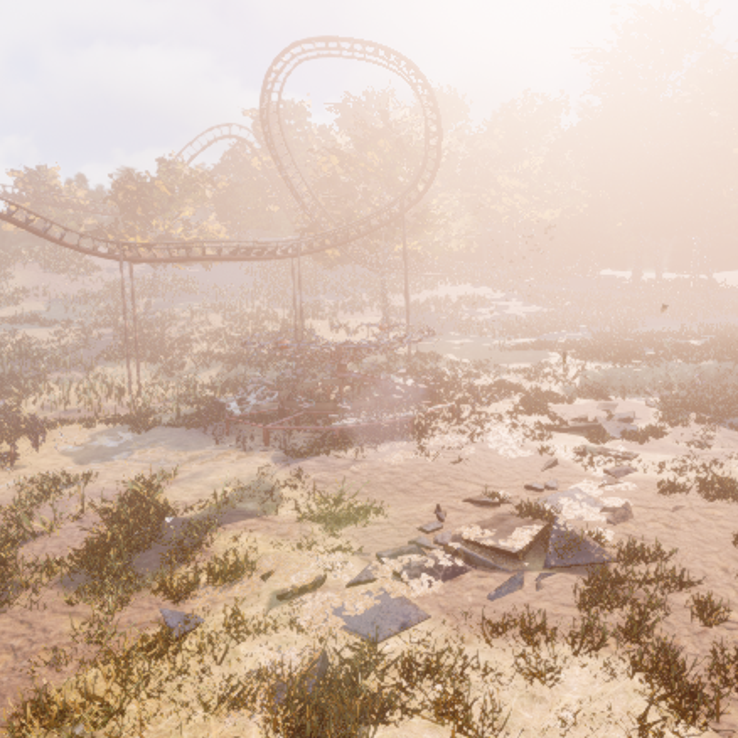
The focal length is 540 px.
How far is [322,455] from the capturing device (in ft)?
70.6

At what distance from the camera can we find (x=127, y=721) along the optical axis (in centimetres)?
902

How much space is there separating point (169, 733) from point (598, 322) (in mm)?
58446

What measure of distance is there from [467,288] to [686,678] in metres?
68.1

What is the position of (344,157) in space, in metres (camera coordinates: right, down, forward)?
(-1.92, -17.66, 43.34)

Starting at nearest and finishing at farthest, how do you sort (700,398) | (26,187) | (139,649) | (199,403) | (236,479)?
(139,649), (236,479), (700,398), (199,403), (26,187)

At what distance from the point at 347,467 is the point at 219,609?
27.3ft

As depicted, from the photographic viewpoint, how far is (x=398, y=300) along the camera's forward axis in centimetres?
6706

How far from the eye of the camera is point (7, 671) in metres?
11.0

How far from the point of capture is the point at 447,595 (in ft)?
40.4

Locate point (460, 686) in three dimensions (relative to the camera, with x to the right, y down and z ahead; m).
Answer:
(1.62, 5.31, 9.72)

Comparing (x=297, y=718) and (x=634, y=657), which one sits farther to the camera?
(x=634, y=657)

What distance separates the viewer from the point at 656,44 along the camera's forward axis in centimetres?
6651

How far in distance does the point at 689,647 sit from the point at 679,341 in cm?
3789

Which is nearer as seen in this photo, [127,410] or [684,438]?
[684,438]

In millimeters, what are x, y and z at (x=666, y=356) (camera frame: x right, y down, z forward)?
(19079, -877, 32878)

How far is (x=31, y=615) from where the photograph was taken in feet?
41.7

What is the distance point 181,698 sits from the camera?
9.50 meters

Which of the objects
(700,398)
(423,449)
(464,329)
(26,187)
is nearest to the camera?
(423,449)

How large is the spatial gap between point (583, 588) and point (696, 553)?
3.70 meters

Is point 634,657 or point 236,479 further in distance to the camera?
point 236,479

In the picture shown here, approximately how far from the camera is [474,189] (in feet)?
240

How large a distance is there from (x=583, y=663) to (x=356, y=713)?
4111mm
